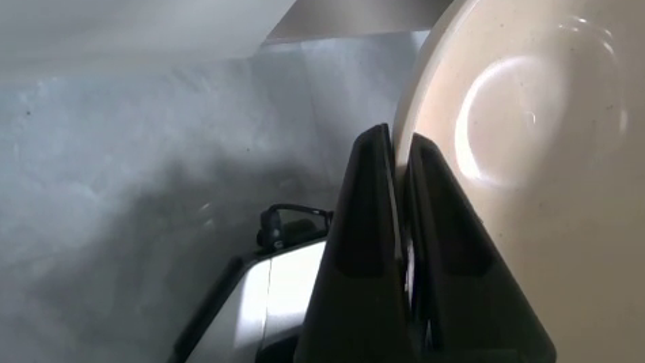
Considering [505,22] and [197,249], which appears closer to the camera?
[505,22]

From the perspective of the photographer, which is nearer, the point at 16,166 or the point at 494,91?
the point at 494,91

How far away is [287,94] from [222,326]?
0.409 m

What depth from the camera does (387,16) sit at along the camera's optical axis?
0.672 metres

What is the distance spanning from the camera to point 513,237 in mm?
180

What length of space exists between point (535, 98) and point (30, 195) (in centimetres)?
64.9

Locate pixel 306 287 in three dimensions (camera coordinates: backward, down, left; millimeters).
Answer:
(-519, 121, 17)

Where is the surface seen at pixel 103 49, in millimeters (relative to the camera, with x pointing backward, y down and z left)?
(-528, -153, 251)

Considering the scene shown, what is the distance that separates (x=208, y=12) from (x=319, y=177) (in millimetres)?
378

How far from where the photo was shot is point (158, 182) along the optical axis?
2.231 feet

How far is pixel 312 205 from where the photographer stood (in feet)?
2.557

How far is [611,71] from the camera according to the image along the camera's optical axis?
167mm

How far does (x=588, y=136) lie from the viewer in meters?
0.176

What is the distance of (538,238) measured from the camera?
0.183 m

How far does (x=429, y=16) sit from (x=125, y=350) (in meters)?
0.690

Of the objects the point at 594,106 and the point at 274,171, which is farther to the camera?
the point at 274,171

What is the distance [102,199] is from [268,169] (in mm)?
243

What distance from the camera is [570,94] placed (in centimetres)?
17.0

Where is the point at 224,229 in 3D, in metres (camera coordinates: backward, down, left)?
(-0.721, 0.074, 0.152)

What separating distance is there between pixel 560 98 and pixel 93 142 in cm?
62.8

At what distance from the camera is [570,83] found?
0.169 metres
